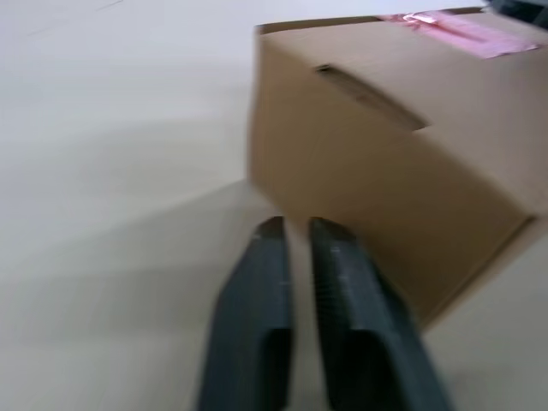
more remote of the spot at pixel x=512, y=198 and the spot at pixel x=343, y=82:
spot at pixel x=343, y=82
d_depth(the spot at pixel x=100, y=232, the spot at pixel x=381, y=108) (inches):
1.1
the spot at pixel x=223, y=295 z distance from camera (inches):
2.6
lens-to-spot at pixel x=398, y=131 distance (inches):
2.9
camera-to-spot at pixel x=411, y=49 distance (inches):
4.4
